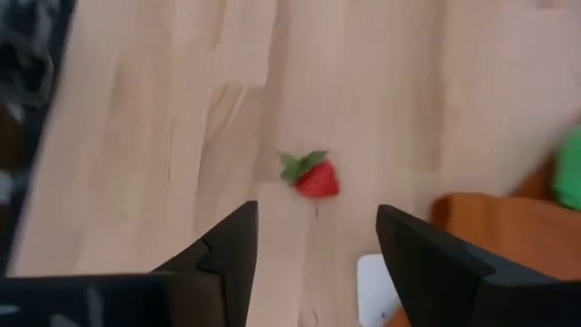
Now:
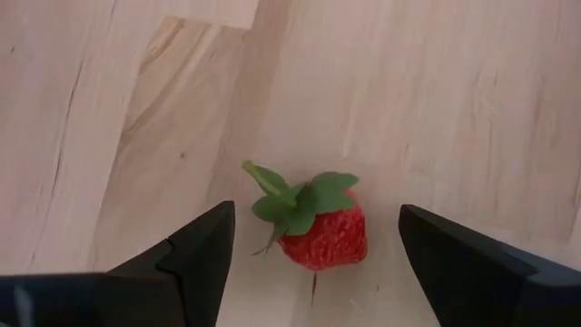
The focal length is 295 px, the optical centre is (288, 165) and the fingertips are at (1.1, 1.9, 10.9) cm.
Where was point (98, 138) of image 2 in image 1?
[190, 150]
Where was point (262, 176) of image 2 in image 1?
[285, 156]
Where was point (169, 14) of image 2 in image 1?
[220, 82]
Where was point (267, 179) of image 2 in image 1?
[285, 159]
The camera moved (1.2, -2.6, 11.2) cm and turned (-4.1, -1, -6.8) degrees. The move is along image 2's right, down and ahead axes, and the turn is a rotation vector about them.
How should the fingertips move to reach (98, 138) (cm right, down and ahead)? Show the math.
Same point in image 1: (190, 150)
Lens distortion: small
With the camera's turn undone = (190, 150) rotated by (4.1, 1, 6.8) degrees = (199, 118)
Disparity in x = 199 − 98 = 101 px
Pixels from centre = 199 − 288 = -89 px
Depth = (focal length × move right − pixels from centre × move ahead) ÷ disparity = (295 × 1.2 − (-89) × 11.2) ÷ 101 = (354 − (-996.8)) ÷ 101 = 1350.8 ÷ 101 = 13.4 cm
Right of the camera = (x − centre x) × depth ÷ focal length = (98 − 288) × 13.4 ÷ 295 = -8.6 cm
Down from the camera = (y − centre y) × depth ÷ focal length = (138 − 165) × 13.4 ÷ 295 = -1.2 cm
Offset = (right, down, depth) − fingertips = (-8.6, -1.2, 13.4) − (1.1, 1.9, 10.9) = (-9.7, -3.1, 2.5) cm
If I closed now, would that point be between the fingertips? no
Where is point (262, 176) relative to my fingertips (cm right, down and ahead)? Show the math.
Same point in image 1: (285, 156)
Lens distortion: small
With the camera's turn undone = (285, 156) rotated by (4.1, 1, 6.8) degrees = (292, 135)
Disparity in y = 135 − 176 = -41 px
Pixels from centre = 135 − 165 = -30 px
Depth = (focal length × move down − pixels from centre × move ahead) ÷ disparity = (295 × (-2.6) − (-30) × 11.2) ÷ (-41) = (-767 − (-336)) ÷ (-41) = -431 ÷ (-41) = 10.5 cm
Right of the camera = (x − centre x) × depth ÷ focal length = (262 − 288) × 10.5 ÷ 295 = -0.9 cm
Down from the camera = (y − centre y) × depth ÷ focal length = (176 − 165) × 10.5 ÷ 295 = 0.4 cm
Offset = (right, down, depth) − fingertips = (-0.9, 0.4, 10.5) − (1.1, 1.9, 10.9) = (-2.0, -1.5, -0.4) cm
If I closed now, would that point be between the fingertips? maybe
